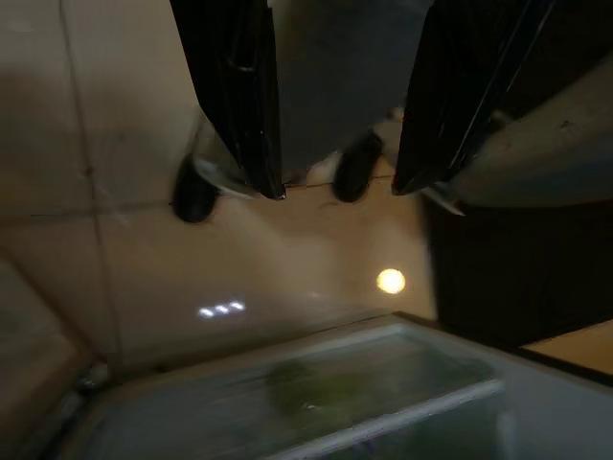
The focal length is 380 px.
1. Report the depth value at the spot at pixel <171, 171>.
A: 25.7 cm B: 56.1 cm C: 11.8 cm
B
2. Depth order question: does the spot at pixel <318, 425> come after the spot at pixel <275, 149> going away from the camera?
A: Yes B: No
A
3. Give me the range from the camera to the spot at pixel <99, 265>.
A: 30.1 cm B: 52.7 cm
B
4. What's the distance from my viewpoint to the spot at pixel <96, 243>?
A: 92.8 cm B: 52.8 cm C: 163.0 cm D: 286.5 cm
B
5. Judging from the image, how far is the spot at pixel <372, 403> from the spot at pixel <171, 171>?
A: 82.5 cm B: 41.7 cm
B
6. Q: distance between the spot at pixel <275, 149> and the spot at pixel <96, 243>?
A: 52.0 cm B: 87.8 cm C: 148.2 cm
A
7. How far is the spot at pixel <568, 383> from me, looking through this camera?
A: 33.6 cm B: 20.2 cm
A
